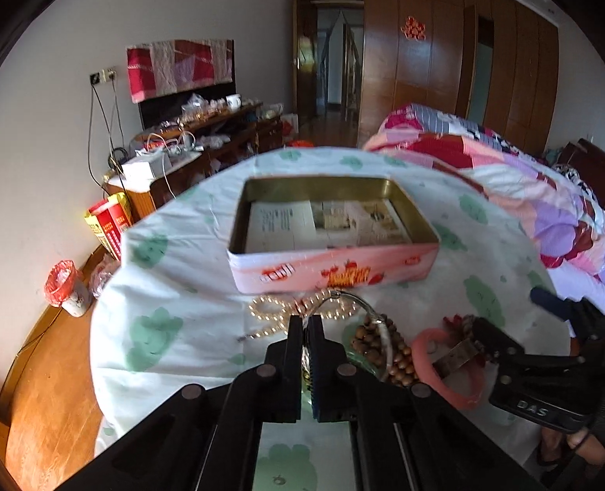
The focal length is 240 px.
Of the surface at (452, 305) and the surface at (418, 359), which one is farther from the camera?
The surface at (452, 305), I'd say.
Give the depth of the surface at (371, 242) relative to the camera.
Looks like 26.8 cm.
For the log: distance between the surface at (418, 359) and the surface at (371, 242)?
It's about 15.3 cm.
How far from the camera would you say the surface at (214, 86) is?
136.9 cm or so.
